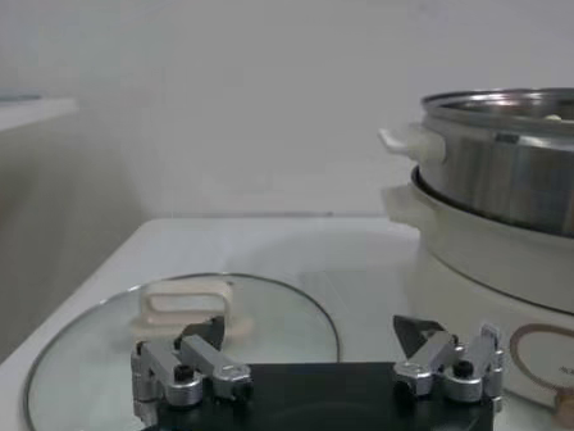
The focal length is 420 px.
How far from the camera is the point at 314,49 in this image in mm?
644

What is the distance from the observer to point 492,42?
628 millimetres

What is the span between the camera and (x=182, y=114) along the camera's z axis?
27.10 inches

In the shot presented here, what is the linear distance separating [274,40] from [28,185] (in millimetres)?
498

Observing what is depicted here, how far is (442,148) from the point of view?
1.093ft

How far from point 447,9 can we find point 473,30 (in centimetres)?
4.9

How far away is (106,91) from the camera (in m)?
0.68

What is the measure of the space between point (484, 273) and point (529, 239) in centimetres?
5.1

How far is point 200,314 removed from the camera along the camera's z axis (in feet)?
1.28

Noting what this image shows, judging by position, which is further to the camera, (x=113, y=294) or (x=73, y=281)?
(x=73, y=281)

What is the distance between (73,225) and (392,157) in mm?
579

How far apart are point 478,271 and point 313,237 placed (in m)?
0.35

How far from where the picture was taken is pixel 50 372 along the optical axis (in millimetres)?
375

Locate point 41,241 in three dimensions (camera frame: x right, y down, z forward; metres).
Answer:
(-0.457, 0.049, 0.780)

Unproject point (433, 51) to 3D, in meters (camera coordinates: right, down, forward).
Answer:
(0.221, -0.246, 0.636)

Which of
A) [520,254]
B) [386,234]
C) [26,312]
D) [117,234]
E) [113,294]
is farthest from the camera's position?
[26,312]

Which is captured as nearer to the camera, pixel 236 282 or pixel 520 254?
pixel 520 254

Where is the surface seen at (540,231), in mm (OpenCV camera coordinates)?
(167, 11, 275)

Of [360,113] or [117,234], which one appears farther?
[117,234]

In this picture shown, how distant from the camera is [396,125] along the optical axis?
0.68m

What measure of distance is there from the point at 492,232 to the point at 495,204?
0.068ft

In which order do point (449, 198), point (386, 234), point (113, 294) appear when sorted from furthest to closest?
1. point (386, 234)
2. point (113, 294)
3. point (449, 198)

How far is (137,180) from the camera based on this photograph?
0.73m
